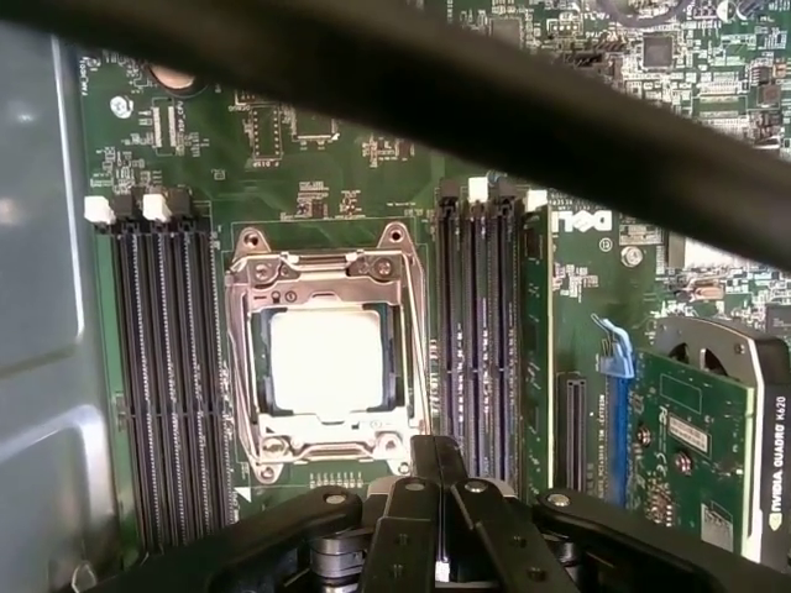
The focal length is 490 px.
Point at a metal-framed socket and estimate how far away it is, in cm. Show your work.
Location: (253, 372)
Edge pixels: (321, 255), (339, 458)
Apparent size = √((339 - 321)² + (458 - 255)²) = 204 px
Actual size ≈ 8.0 cm
Distance from the camera = focal length · actual size / apparent size = 490 · 8.0 / 204 = 19.2 cm
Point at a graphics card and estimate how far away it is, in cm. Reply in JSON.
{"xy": [705, 433], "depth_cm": 14.1}
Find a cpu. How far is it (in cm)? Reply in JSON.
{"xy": [328, 358], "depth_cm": 18.6}
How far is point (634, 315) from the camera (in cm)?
19.4
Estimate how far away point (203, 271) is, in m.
0.18
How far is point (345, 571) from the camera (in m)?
0.10
